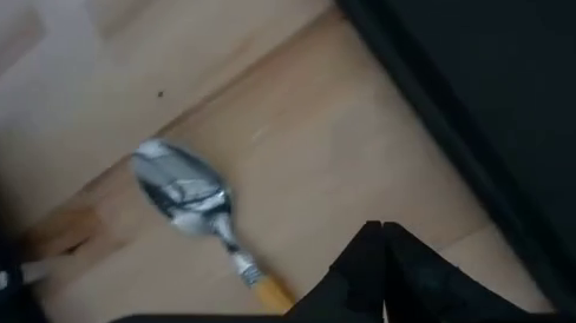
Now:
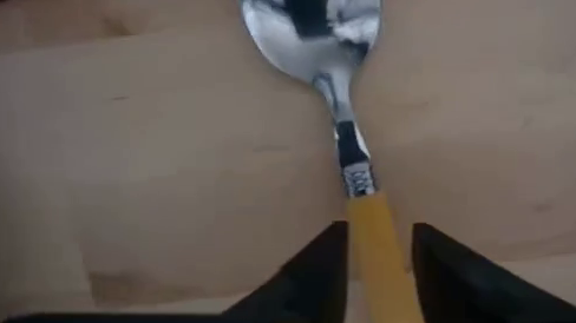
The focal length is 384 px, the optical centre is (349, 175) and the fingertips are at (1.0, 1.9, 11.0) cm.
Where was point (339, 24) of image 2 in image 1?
[197, 204]
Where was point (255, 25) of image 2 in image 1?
[177, 218]
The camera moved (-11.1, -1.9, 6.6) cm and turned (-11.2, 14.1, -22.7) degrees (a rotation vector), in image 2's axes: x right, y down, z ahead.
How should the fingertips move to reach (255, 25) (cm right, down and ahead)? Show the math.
Match in image 1: (177, 218)
Lens distortion: small
With the camera's turn undone = (177, 218) rotated by (11.2, -14.1, 22.7) degrees = (57, 42)
Shift in x = 57 − 255 = -198 px
Pixels from centre = 57 − 349 = -292 px
Depth = (focal length × move right − pixels from centre × move ahead) ÷ shift = (384 × (-11.1) − (-292) × 6.6) ÷ (-198) = (-4262.4 − (-1927.2)) ÷ (-198) = -2335.2 ÷ (-198) = 11.8 cm
Right of the camera = (x − centre x) × depth ÷ focal length = (255 − 349) × 11.8 ÷ 384 = -2.9 cm
Down from the camera = (y − centre y) × depth ÷ focal length = (25 − 175) × 11.8 ÷ 384 = -4.6 cm
From the fingertips = (right, down, depth) − fingertips = (-2.9, -4.6, 11.8) − (1.0, 1.9, 11.0) = (-3.9, -6.5, 0.8) cm
Between the fingers? no
